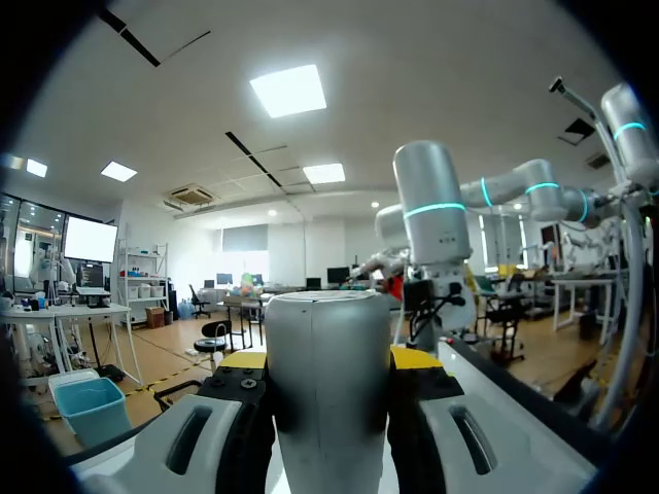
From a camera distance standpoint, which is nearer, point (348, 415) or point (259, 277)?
point (348, 415)

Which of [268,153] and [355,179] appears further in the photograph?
[355,179]

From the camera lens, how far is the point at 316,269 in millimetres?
5100

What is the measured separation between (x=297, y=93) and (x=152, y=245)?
14.695ft

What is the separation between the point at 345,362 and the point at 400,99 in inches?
92.95

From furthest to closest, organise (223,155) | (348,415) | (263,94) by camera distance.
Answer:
(223,155), (263,94), (348,415)

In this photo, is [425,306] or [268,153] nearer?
[425,306]

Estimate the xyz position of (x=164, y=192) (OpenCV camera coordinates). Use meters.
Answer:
(-3.250, -1.179, 3.098)

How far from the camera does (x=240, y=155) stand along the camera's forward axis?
2.57 metres

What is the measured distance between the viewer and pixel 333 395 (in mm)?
68

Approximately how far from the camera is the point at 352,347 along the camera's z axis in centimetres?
7.1

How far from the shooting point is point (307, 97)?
1.62m

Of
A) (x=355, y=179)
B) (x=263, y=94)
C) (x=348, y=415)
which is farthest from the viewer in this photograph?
(x=355, y=179)

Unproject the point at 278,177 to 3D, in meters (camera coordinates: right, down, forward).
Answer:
(-0.934, -1.285, 3.390)

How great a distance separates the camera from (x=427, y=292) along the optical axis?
27.4 centimetres

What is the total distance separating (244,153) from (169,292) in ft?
11.78

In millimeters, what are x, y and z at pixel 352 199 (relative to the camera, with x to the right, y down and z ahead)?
(365, -1128, 4322)

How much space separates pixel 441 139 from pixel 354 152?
1.21 meters

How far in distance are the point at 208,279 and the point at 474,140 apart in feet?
20.86

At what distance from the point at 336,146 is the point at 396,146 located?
2.694 feet

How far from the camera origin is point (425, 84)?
56.63 inches

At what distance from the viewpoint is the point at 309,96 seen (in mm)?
1606

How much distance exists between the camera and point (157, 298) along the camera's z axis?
3309mm
